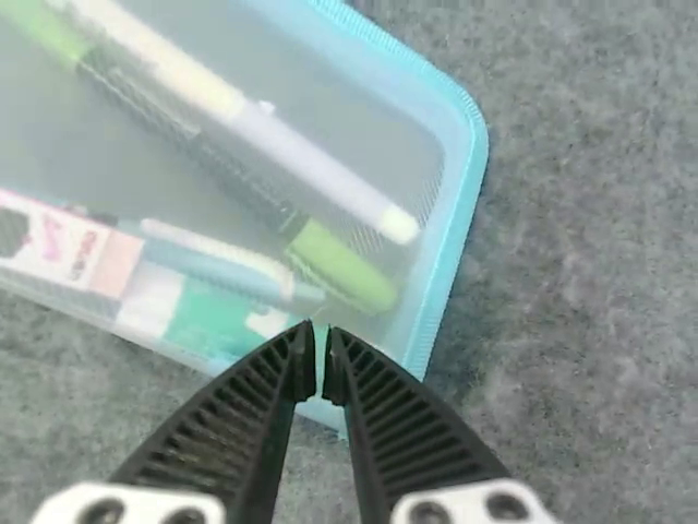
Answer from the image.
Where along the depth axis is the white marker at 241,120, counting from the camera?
17.1cm.

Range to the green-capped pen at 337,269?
16.6cm.

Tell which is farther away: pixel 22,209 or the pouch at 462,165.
The pouch at 462,165.

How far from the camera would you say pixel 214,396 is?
9.9cm.

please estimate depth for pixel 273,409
9.8cm.

